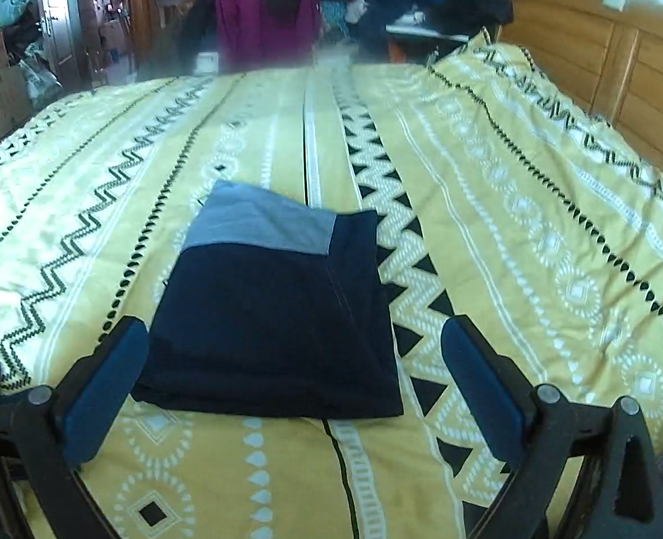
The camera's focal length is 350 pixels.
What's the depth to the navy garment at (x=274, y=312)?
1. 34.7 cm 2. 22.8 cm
1
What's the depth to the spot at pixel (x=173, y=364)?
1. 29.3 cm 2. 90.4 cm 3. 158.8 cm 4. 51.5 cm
1
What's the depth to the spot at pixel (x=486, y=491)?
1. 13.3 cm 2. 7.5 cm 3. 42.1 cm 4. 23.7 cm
4
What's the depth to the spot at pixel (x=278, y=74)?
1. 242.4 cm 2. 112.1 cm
2
